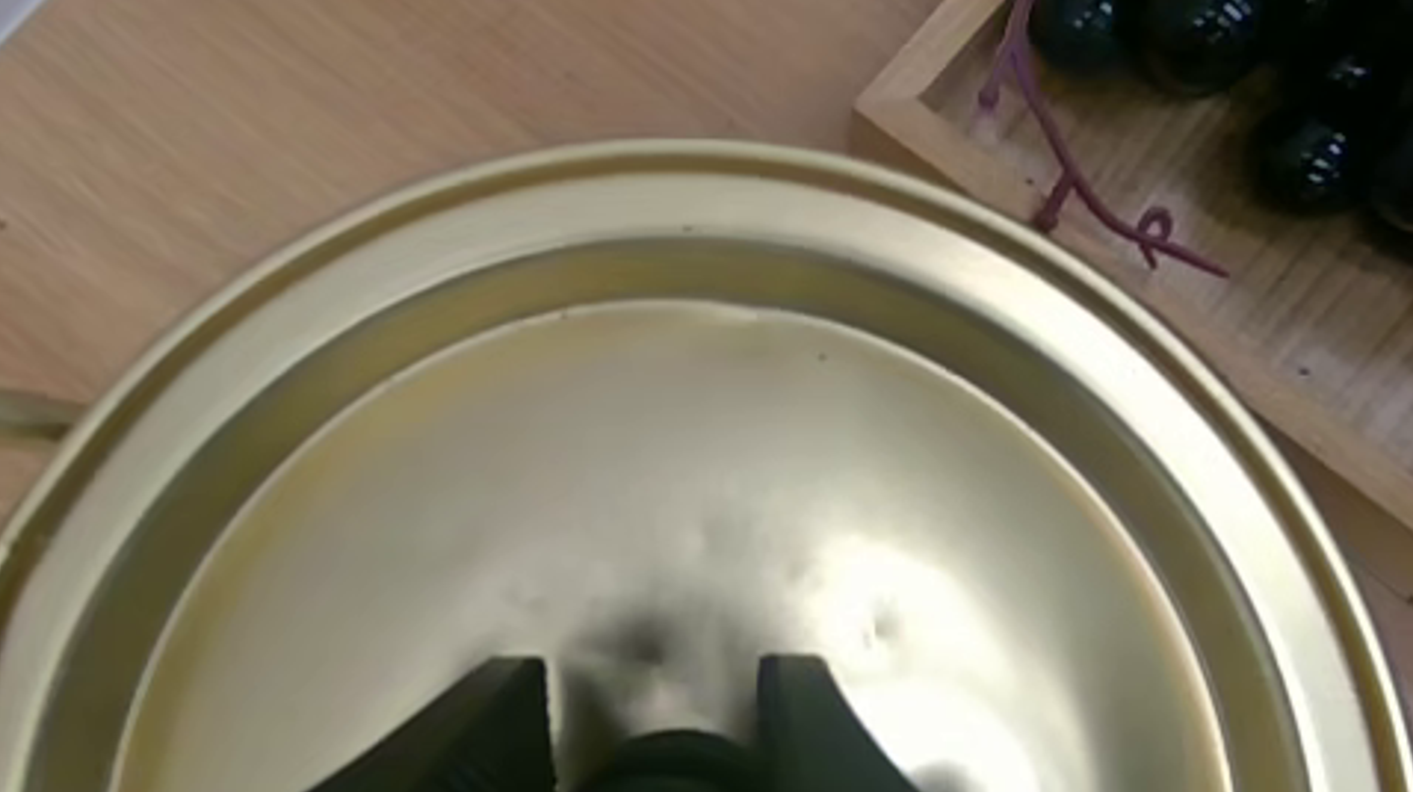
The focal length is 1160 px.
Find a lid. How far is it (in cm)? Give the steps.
Position in the image: (642, 415)
Edge pixels: (15, 517), (1383, 675)
Size in pixels = sqrt((1383 - 15)^2 + (675 - 517)^2) = 1377 px
True size: about 16.3 cm
Depth = focal length * true size / size in pixels = 1160 * 16.3 / 1377 = 13.7 cm
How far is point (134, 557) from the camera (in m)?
0.14
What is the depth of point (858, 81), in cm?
22.6
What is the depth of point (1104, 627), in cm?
13.8
